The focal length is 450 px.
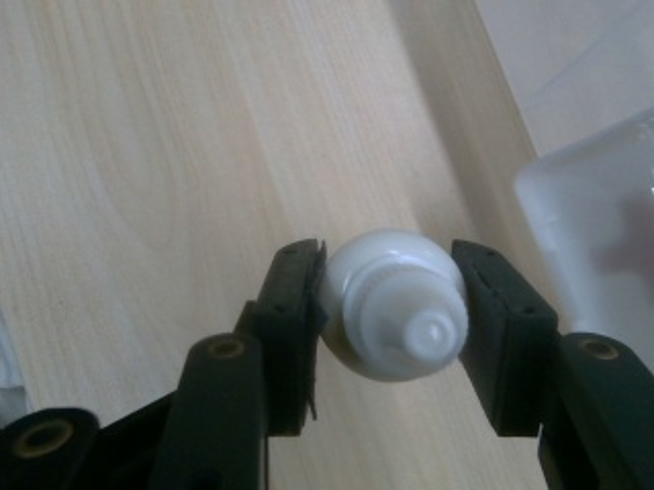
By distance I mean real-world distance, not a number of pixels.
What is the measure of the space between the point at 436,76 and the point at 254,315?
0.465ft

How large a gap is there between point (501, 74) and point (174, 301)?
158mm

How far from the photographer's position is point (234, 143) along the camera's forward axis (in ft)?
0.566

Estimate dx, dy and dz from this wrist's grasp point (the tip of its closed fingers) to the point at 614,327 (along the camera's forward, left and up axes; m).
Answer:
(0.004, -0.064, -0.016)

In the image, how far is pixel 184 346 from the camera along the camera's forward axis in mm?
167

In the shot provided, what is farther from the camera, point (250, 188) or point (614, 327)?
point (250, 188)

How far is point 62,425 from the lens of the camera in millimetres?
58

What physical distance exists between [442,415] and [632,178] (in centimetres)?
10.8

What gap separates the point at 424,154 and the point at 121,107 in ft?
0.388

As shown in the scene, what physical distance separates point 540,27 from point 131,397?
0.218 m

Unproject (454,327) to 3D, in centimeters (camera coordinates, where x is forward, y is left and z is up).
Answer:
(7.5, -2.2, -1.4)

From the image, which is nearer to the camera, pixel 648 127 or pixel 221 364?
pixel 221 364

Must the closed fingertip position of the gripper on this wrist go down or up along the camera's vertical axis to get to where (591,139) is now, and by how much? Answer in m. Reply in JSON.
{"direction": "up", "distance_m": 0.033}

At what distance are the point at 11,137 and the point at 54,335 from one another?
0.076 m

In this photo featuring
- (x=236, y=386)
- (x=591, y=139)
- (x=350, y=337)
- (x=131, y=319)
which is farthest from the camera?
(x=131, y=319)

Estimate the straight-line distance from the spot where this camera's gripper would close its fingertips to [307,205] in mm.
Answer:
67

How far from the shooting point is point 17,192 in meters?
0.168

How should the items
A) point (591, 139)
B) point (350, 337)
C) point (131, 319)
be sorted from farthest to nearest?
point (131, 319) → point (591, 139) → point (350, 337)

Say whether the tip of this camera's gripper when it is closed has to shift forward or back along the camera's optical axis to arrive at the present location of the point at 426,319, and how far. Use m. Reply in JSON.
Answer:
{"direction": "back", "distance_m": 0.038}

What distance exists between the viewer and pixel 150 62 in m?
0.173

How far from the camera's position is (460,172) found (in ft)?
0.576

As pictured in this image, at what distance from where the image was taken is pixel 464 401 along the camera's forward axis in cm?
17.0

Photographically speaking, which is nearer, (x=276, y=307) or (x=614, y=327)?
(x=276, y=307)

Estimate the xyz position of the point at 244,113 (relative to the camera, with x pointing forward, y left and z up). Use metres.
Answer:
(0.173, 0.032, 0.051)

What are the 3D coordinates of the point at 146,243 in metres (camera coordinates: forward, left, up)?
(0.169, 0.068, 0.000)

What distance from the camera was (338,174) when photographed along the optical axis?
173 mm

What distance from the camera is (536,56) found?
0.589 feet
